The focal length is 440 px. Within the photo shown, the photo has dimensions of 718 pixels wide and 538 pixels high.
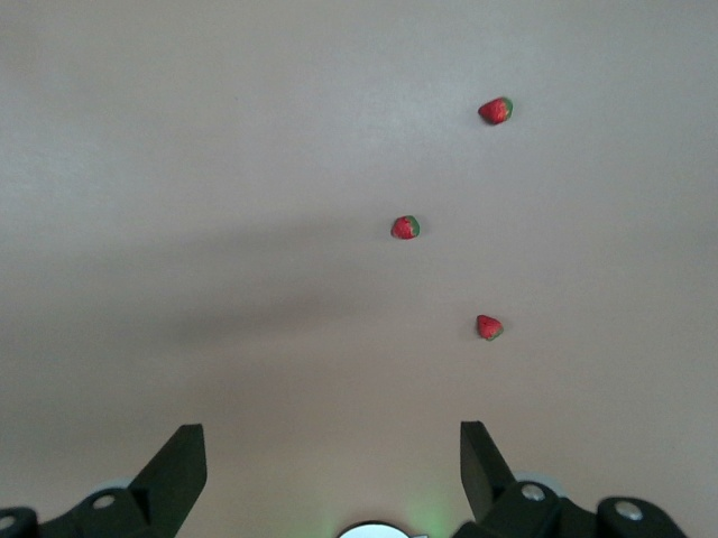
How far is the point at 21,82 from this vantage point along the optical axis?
54.0 cm

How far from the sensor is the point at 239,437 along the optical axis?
0.669 meters

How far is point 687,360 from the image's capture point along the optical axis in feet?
2.096

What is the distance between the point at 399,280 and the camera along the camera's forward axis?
607 millimetres

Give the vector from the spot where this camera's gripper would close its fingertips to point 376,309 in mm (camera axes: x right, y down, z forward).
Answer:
(31, -4, 454)

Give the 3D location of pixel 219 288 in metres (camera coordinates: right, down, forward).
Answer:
(-0.200, 0.025, 0.609)

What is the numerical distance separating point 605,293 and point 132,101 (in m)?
0.686

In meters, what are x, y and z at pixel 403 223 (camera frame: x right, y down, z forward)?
(0.055, -0.062, 0.576)

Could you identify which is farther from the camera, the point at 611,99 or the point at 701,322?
the point at 701,322

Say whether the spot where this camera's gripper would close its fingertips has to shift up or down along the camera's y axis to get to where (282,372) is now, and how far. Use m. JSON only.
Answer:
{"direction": "down", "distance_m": 0.091}

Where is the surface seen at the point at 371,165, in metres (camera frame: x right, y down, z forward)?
(0.013, -0.138, 0.568)

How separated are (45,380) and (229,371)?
27.7 centimetres

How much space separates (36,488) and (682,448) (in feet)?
3.369

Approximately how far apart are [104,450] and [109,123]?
1.608 ft

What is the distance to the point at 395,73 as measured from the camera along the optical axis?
1.768 feet

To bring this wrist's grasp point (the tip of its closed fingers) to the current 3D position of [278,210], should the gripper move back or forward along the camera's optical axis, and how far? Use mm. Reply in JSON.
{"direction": "forward", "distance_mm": 418}

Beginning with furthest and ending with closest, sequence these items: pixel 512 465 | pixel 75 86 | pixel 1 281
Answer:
pixel 512 465 > pixel 1 281 > pixel 75 86

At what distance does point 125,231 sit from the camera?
23.13 inches

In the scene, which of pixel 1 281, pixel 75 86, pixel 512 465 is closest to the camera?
pixel 75 86

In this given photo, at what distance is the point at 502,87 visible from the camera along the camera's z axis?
1.783 ft

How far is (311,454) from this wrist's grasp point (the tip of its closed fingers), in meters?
0.566

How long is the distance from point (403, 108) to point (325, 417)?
18.00 inches

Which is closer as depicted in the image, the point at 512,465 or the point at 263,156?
the point at 263,156

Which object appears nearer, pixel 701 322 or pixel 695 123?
pixel 695 123

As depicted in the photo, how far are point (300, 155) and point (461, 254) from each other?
255 mm

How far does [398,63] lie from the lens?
1.758ft

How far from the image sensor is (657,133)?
0.557 meters
